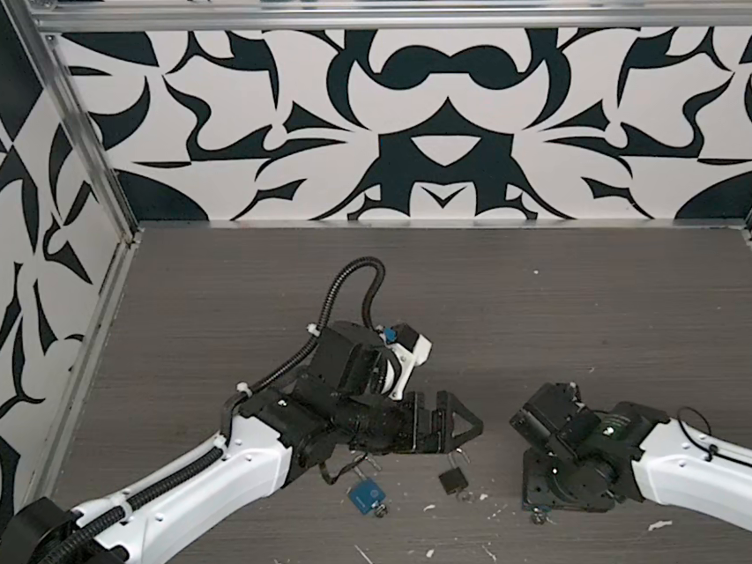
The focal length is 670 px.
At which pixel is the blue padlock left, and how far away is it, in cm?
(366, 495), 90.3 cm
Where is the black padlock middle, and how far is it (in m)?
(453, 479), 0.926 m
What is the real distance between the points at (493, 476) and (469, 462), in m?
0.038
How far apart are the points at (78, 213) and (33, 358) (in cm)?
26.9
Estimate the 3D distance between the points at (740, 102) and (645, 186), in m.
0.208
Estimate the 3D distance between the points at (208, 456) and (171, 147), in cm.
77.4
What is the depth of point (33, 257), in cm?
99.9
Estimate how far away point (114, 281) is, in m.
1.225
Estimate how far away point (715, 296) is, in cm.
117.4
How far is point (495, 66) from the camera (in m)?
1.041
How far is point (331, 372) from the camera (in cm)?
65.4
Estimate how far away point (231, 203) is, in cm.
125.0
